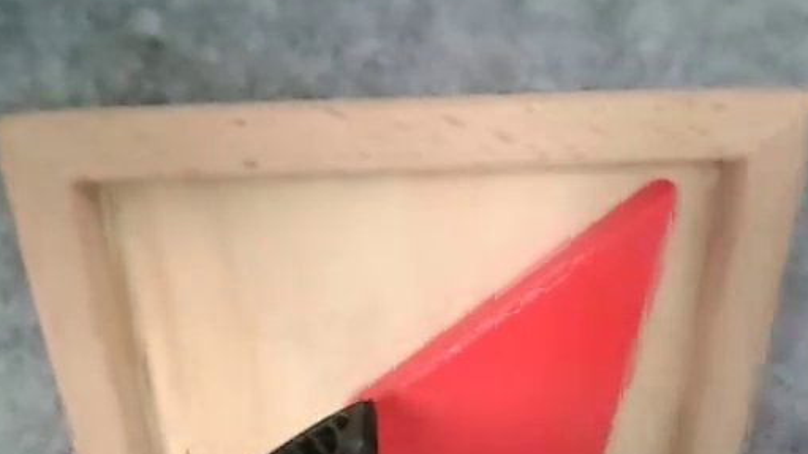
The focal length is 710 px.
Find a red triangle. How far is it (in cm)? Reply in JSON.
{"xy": [530, 410], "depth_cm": 13.0}
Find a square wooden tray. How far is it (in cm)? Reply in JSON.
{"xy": [57, 331], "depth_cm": 11.7}
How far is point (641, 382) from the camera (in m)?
0.141
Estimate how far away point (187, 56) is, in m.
0.109
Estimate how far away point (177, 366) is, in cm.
12.6
